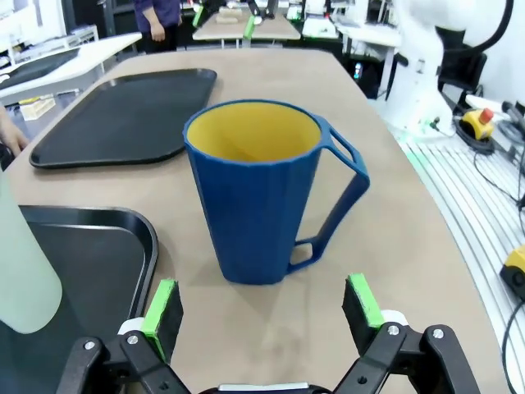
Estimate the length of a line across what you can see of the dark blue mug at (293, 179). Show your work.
Physical size: about 9.9 cm
Opposite edges: (202, 206), (363, 160)
Apparent size = sqrt((363 - 202)^2 + (206 - 160)^2) = 167 px
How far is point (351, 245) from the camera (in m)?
0.250
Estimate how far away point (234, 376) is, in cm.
16.8
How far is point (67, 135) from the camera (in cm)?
39.9
